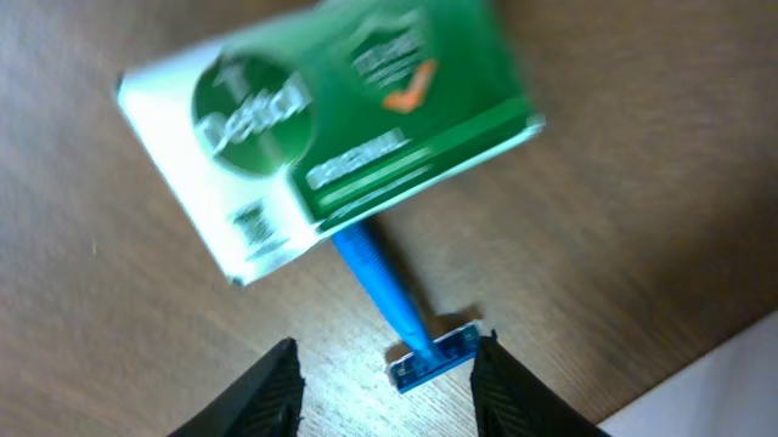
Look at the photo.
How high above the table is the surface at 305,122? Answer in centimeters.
3.7 centimetres
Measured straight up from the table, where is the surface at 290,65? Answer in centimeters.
3.5 centimetres
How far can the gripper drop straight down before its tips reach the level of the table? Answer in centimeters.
5.3 centimetres
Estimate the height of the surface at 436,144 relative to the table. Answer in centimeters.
3.6 centimetres
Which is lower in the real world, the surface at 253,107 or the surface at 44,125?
the surface at 44,125
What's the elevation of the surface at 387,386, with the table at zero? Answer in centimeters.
0.0 centimetres
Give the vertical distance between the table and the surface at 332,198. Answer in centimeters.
4.0 centimetres
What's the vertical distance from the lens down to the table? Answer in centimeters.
12.9 centimetres
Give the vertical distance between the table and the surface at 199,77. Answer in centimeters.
3.5 centimetres
